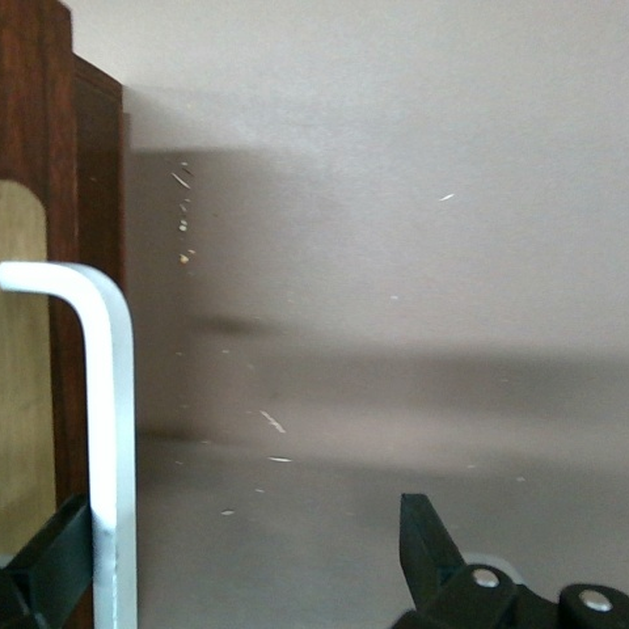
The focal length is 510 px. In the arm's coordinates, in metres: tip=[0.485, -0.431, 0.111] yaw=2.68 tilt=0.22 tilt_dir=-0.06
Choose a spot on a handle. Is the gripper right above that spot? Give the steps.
Handle: pixel (98, 302)
Spot straight below the gripper: (309, 394)
Error right in the picture ≈ -0.031 m
Error up in the picture ≈ 0.072 m
Picture right, in the arm's axes = (cos(yaw), sin(yaw)) = (cos(2.68), sin(2.68)) = (-0.895, 0.445)
Picture up, in the arm's axes = (-sin(yaw), cos(yaw)) = (-0.445, -0.895)
Move = error right · picture right + error up · picture up = -0.031 · (-0.895, 0.445) + 0.072 · (-0.445, -0.895) = (-0.004, -0.078) m
Target = tip + move = (0.485, -0.431) + (-0.004, -0.078) = (0.481, -0.509) m
Distance to move = √((-0.004)² + (-0.078)²) = 0.078 m
Lined up (within 0.02 m)? 0.078 ≥ 0.02, so no
